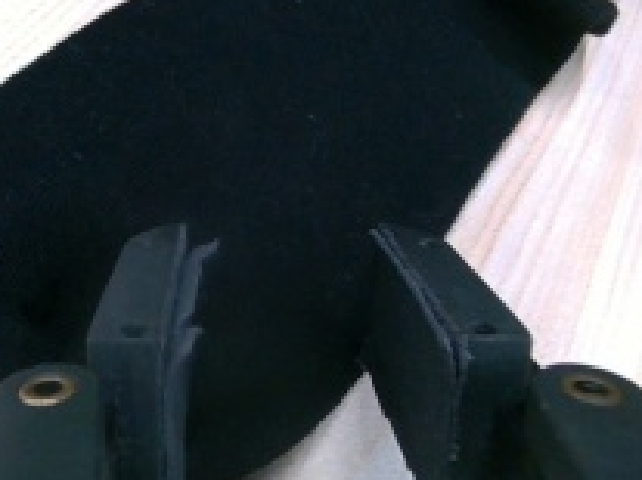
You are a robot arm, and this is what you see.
(1) How much further from the lens than the sock at (289,100) is the surface at (624,144) (inches)?
Solution: Approximately 1.6 in.
(2) What distance separates the surface at (379,165) from the camera (inches)?
Solution: Approximately 5.4 in.
(3) How far is the surface at (367,190) from where the picture was taken (inches)?
Solution: Approximately 5.3 in.
(4) I need to know: is the surface at (119,106) over 10 in from the camera? (Y/N)
Solution: N.
(5) Less than 2 in between the lens and the surface at (141,289)? (Y/N)
Solution: N.
